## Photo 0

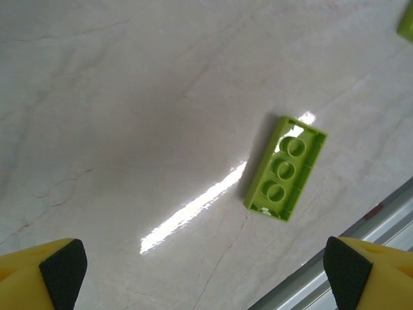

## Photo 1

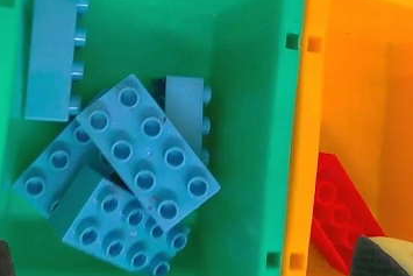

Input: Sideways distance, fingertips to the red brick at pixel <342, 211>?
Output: 9.2 centimetres to the right
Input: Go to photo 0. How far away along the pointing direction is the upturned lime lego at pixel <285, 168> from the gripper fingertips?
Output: About 7.7 centimetres
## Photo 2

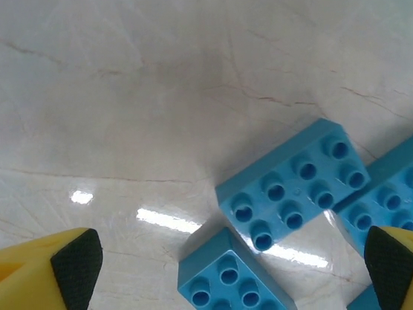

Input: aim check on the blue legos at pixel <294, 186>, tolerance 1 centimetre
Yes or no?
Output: No
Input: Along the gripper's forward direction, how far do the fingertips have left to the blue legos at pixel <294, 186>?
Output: About 3.7 centimetres
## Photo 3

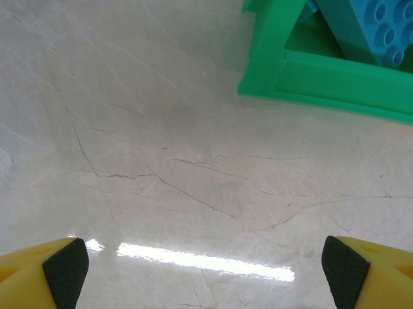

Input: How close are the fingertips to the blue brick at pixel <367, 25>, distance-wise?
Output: About 13.5 centimetres
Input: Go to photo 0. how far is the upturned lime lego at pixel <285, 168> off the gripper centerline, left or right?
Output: 5.3 centimetres to the right
